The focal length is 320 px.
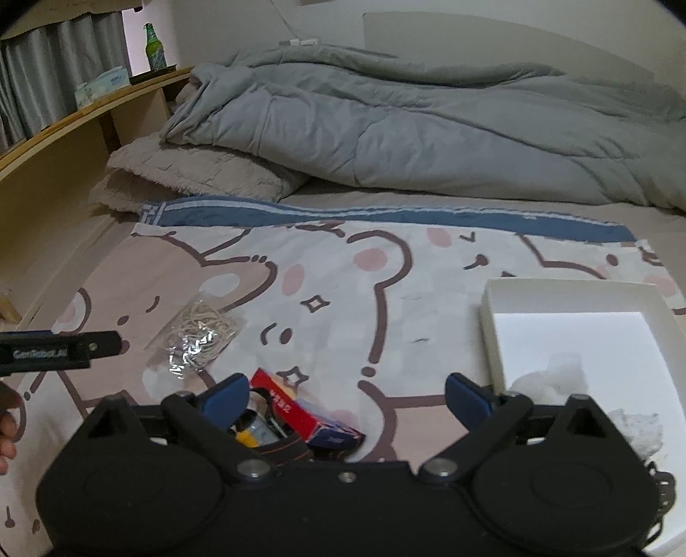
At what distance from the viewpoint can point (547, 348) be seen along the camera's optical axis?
0.304m

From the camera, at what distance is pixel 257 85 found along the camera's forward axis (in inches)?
22.08

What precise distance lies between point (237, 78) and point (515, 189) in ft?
2.007

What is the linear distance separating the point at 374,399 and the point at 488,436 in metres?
0.237

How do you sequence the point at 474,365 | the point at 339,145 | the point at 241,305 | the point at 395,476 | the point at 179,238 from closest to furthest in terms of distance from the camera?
the point at 395,476 < the point at 474,365 < the point at 241,305 < the point at 179,238 < the point at 339,145

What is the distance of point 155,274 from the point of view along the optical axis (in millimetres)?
455

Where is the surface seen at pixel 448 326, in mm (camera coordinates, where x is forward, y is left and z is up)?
(345, -110, -33)

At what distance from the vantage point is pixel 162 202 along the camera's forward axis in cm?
56.2

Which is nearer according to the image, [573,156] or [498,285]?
[498,285]

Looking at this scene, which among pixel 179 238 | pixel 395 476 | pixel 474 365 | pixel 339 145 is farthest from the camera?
pixel 339 145

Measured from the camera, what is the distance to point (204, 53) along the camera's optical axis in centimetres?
86.6

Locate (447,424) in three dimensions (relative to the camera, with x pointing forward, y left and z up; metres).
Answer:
(0.264, -0.088, -0.115)

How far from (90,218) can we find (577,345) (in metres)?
1.058

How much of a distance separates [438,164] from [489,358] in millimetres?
409

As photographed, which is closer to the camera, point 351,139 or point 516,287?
point 516,287

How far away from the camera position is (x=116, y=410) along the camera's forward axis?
2.64 inches

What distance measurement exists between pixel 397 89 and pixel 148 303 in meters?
0.686

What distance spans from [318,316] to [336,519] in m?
0.339

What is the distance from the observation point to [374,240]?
446 millimetres

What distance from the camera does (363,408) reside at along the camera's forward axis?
288mm

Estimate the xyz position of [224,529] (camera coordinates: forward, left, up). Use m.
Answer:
(0.038, 0.020, -0.037)

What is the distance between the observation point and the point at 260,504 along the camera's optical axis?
0.045m

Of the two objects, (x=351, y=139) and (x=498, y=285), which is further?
(x=351, y=139)
